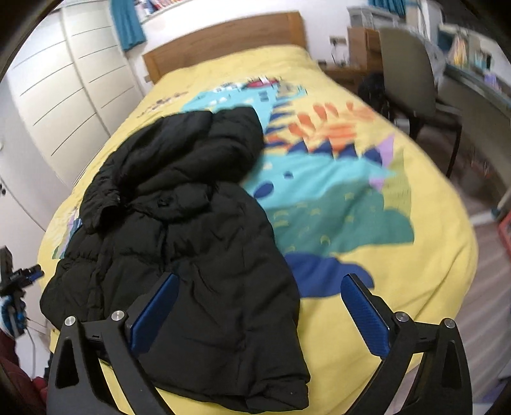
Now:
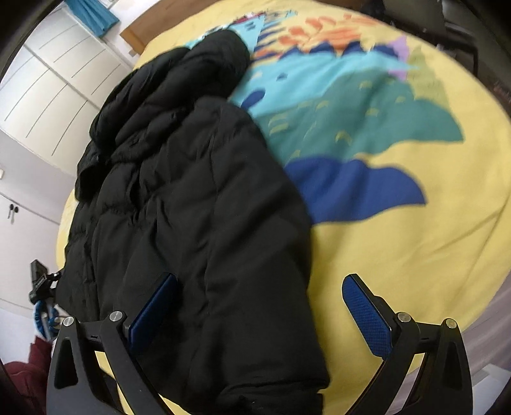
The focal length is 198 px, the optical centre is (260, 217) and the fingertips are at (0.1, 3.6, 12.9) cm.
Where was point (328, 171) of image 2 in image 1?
[312, 264]
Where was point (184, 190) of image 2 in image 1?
[222, 267]
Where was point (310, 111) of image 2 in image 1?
[305, 214]
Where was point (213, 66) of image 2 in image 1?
[237, 154]
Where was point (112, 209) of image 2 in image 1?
[139, 256]
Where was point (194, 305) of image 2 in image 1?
[233, 339]
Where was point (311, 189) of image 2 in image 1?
[299, 275]
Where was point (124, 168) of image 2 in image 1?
[151, 222]
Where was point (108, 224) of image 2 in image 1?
[135, 269]
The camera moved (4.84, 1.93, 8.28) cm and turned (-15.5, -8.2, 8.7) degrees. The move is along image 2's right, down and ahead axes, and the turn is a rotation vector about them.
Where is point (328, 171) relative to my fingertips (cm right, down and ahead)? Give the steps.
In image 1: (312, 264)
Lens distortion: too large to triangulate
Estimated depth: about 15.2 cm
Right of the camera: about 5.6 cm
Down from the camera: about -3.8 cm
From the fingertips = (right, down, depth) - fingertips = (5.6, -3.8, 15.2) - (0.1, 3.6, 12.9) = (5.5, -7.4, 2.3) cm
Would closing now pinch that exact spot? no
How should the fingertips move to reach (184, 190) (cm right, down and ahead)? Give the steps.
In image 1: (222, 267)
Lens distortion: small
Without the rotation = (222, 267) rotated by (15.5, 8.2, -8.7) degrees = (255, 215)
Shift in x = 255 - 184 = 71 px
Pixels from centre = 255 - 260 = -5 px
Depth = (focal length * move right - pixels from centre * move ahead) / shift = (198 * 4.84 - (-5) * 8.28) / 71 = (958.32 - (-41.4)) / 71 = 999.72 / 71 = 14.1 cm
Right of the camera: about -5.8 cm
Down from the camera: about -2.0 cm
From the fingertips = (right, down, depth) - fingertips = (-5.8, -2.0, 14.1) - (0.1, 3.6, 12.9) = (-5.9, -5.6, 1.2) cm
Would closing now pinch that exact spot? no
